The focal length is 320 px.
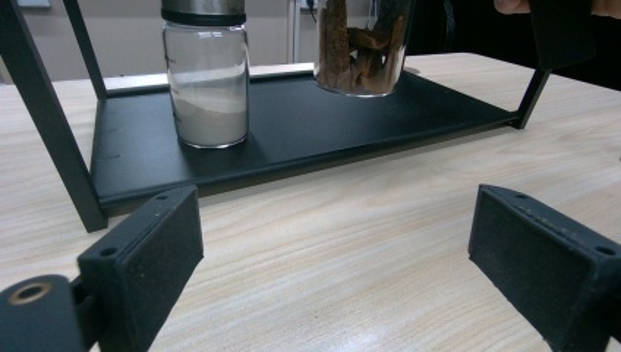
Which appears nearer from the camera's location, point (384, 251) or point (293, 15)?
point (384, 251)

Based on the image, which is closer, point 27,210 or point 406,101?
point 27,210

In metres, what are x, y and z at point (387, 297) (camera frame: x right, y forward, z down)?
(0.037, 0.154, 0.058)

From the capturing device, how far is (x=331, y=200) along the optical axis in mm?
215

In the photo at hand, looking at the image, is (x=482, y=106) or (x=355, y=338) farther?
(x=482, y=106)

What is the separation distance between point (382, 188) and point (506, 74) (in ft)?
1.472

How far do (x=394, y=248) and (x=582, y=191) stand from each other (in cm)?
17.3

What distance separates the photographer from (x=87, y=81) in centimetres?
39.4

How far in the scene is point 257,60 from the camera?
1636 millimetres

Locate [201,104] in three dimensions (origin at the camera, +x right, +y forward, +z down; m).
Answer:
(-0.077, 0.223, -0.050)

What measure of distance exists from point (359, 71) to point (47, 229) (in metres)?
0.212

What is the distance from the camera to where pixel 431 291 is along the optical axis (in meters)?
0.158

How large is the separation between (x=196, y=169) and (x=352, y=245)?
0.119m

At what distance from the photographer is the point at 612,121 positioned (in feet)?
1.207

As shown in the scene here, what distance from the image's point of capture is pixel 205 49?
20.4 centimetres

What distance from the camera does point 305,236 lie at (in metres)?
0.185

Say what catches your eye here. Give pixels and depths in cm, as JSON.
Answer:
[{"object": "metal-capped jar", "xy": [205, 75], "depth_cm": 21.3}]

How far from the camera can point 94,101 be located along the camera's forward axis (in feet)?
1.124
